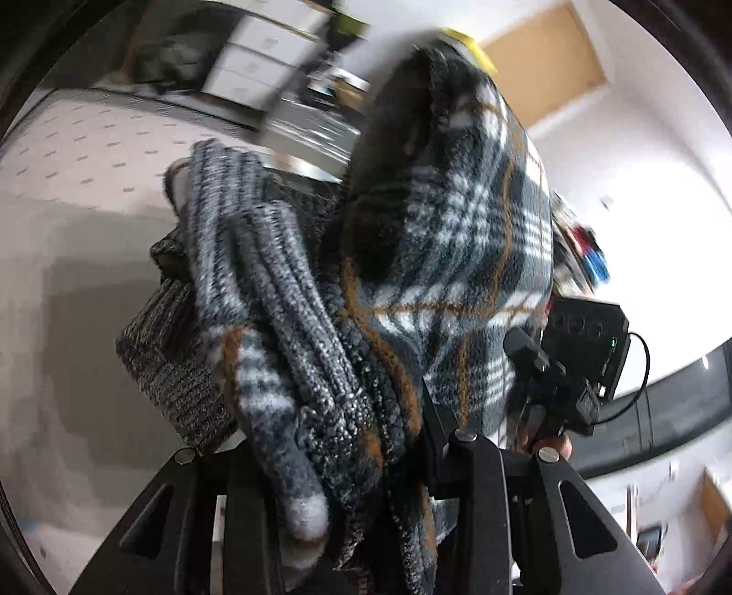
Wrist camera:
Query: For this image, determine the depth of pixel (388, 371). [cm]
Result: roughly 8.4 cm
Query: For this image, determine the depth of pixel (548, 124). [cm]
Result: roughly 150.4 cm
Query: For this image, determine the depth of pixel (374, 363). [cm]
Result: roughly 8.4 cm
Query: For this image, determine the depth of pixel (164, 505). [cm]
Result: roughly 4.6 cm
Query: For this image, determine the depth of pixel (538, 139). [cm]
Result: roughly 157.6 cm
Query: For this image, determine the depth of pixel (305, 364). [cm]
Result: roughly 7.4 cm
